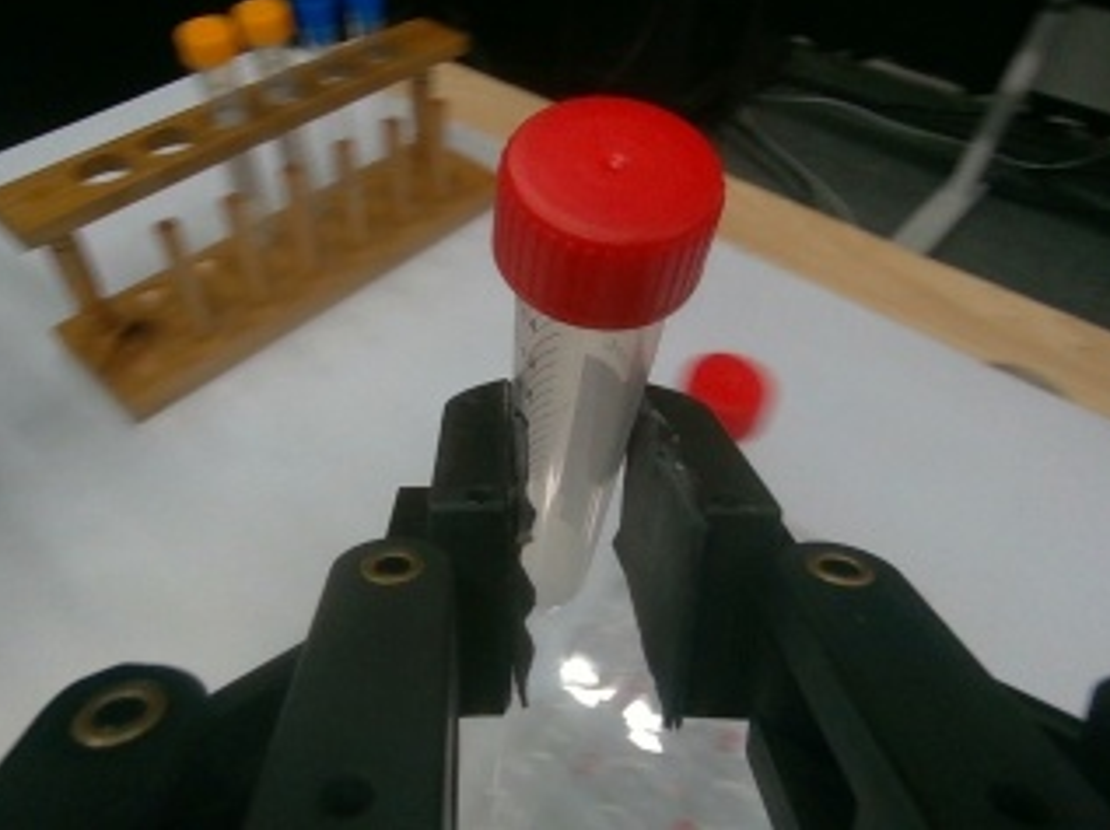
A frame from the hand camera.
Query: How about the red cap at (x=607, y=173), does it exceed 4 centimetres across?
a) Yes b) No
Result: b
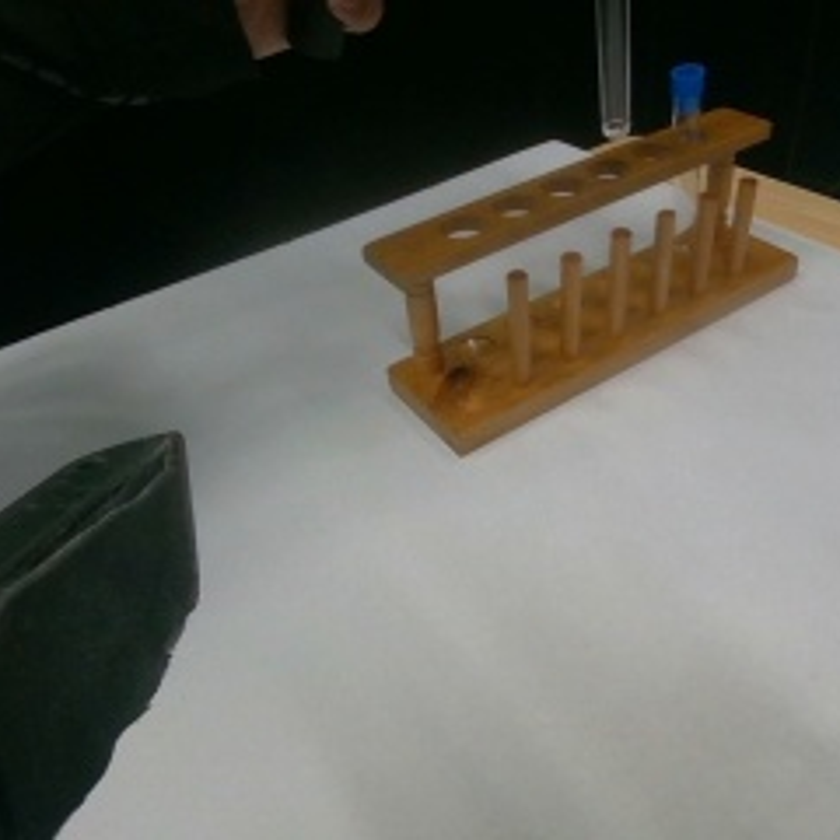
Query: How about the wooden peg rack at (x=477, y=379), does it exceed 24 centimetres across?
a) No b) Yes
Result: a
